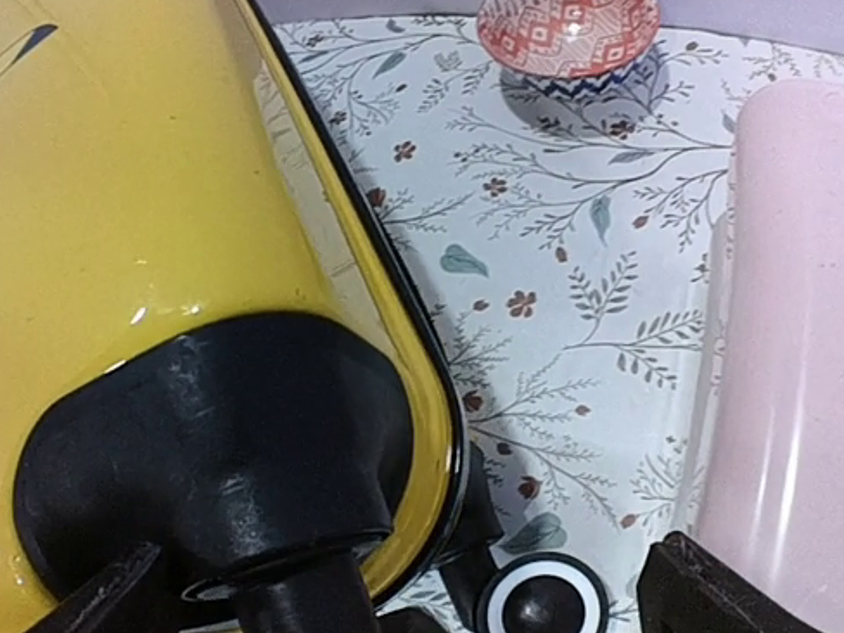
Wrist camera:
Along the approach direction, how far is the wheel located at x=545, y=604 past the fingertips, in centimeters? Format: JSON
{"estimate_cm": 6.8}

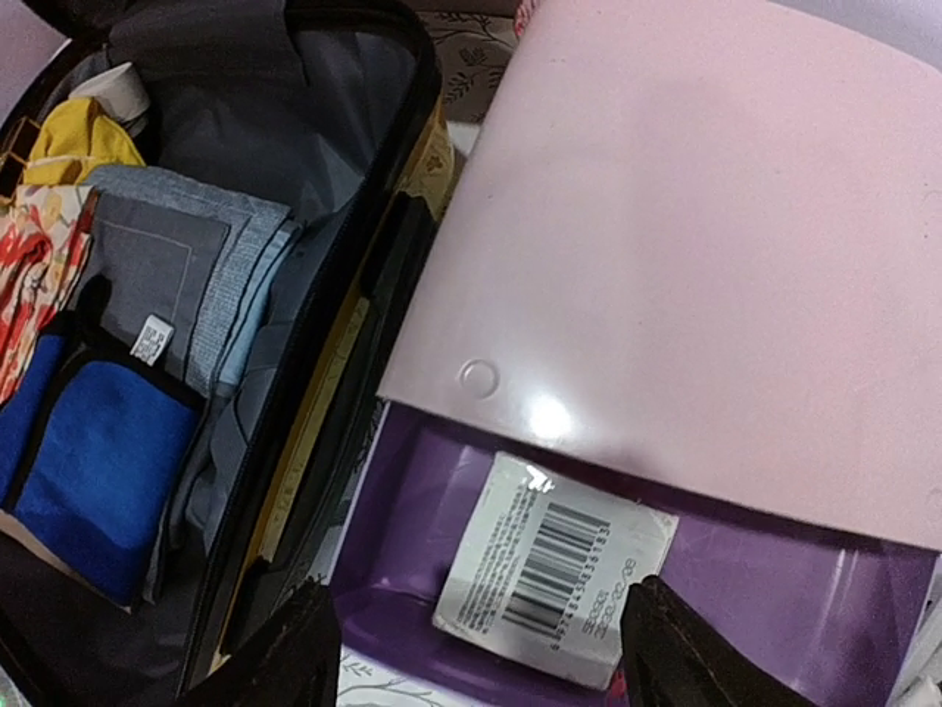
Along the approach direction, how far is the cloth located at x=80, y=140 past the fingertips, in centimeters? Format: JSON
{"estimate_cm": 27.6}

